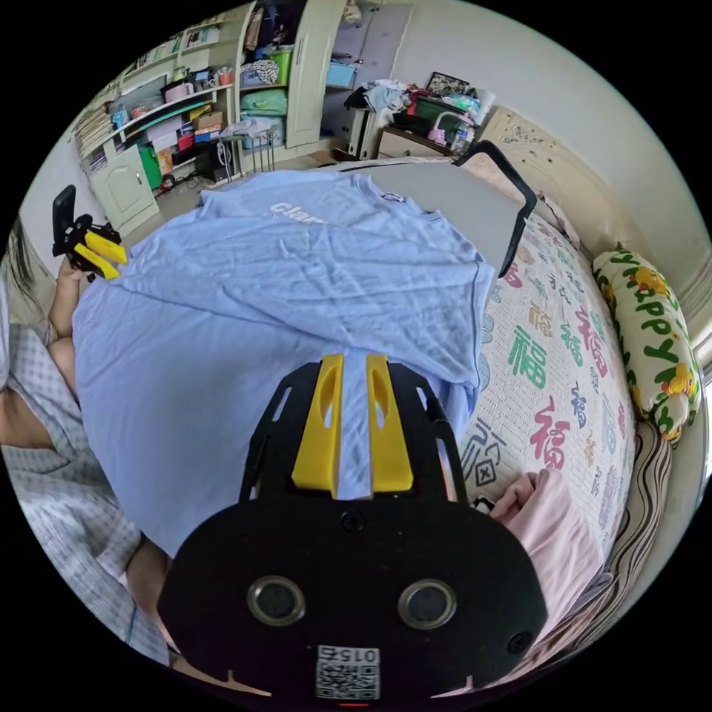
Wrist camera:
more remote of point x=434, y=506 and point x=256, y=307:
point x=256, y=307
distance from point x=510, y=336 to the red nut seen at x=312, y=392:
not in the image
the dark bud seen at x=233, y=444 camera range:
dark bud not found
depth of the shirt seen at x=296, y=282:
25.8 cm
